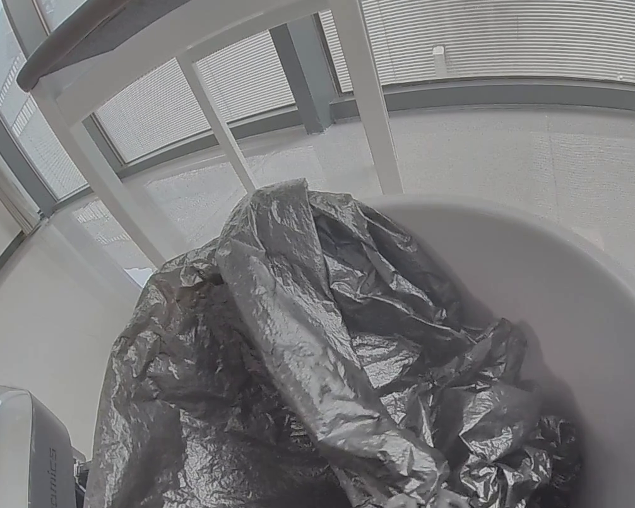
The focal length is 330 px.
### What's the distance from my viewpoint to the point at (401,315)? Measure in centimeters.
About 14.2 centimeters

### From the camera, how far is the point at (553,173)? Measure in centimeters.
About 51.4 centimeters

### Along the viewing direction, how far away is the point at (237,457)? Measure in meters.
About 0.146 meters

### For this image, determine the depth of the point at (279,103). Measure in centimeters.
About 124.7 centimeters

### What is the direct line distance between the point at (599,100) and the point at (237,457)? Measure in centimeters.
About 104.8 centimeters

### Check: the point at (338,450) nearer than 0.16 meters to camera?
Yes

